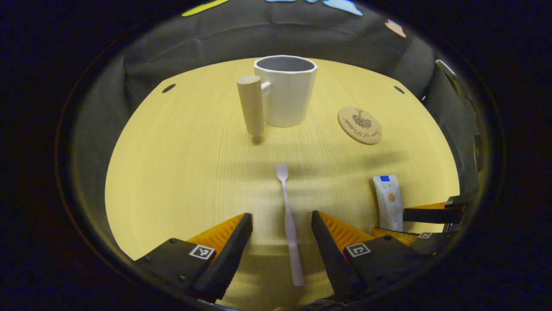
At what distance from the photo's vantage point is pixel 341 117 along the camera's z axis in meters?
0.22

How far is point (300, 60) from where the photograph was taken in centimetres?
15.0

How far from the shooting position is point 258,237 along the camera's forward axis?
0.13m

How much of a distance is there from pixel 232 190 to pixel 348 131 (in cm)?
20.7

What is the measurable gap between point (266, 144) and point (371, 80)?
0.47m

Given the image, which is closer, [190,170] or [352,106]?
[190,170]

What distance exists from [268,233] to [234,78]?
389 mm

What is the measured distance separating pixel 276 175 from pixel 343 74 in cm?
41.7

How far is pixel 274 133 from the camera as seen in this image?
207 mm

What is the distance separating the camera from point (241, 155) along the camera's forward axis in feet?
0.61

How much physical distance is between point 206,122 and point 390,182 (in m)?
0.32

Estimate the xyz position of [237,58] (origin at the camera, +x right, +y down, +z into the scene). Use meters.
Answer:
(-0.154, -0.443, 0.394)

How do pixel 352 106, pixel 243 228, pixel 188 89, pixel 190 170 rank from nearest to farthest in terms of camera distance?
pixel 243 228, pixel 190 170, pixel 352 106, pixel 188 89

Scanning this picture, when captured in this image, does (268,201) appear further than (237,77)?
No

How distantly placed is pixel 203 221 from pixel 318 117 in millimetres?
256

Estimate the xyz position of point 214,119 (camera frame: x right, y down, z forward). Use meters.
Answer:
(-0.112, -0.079, 0.223)

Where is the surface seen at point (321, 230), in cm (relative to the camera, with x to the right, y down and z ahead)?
(4.1, 7.4, 10.2)

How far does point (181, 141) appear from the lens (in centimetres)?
20.1

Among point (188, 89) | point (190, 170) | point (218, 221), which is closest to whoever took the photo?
point (218, 221)

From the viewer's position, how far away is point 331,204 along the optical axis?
15.3cm

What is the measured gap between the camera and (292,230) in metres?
0.13

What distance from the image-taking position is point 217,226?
0.350 ft

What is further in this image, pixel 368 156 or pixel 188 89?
pixel 188 89
